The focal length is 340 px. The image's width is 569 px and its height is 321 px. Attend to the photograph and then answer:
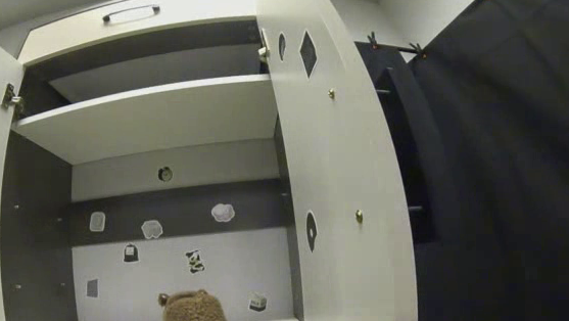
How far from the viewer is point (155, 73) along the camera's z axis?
0.65 m

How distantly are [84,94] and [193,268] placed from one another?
0.53 metres

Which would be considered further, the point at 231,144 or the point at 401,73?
the point at 401,73

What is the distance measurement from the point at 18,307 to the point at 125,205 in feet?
1.19

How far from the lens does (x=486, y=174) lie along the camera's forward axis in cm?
82.0

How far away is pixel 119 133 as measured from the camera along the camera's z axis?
591mm

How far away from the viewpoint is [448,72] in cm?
100.4

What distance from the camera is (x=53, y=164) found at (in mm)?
597

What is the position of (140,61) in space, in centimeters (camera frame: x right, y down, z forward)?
(-27.0, -24.5, 59.6)

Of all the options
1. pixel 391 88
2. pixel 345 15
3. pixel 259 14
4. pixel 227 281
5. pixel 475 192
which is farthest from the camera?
pixel 345 15

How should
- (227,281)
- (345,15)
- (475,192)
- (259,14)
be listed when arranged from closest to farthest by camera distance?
(259,14) → (227,281) → (475,192) → (345,15)

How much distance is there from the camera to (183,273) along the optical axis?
641 millimetres

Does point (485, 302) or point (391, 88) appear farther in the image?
point (391, 88)

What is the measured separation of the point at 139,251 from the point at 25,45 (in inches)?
23.59

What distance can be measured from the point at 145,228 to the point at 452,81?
106.9 cm

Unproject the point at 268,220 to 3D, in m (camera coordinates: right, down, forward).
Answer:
(-0.036, 0.150, 0.716)

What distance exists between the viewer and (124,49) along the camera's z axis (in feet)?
1.77

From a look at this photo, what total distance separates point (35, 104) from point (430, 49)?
48.63 inches

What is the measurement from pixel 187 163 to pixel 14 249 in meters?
0.44

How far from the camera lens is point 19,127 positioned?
0.43m

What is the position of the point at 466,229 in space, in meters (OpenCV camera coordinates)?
(0.550, 0.183, 0.851)

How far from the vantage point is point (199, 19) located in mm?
518

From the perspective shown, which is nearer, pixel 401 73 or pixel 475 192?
pixel 475 192
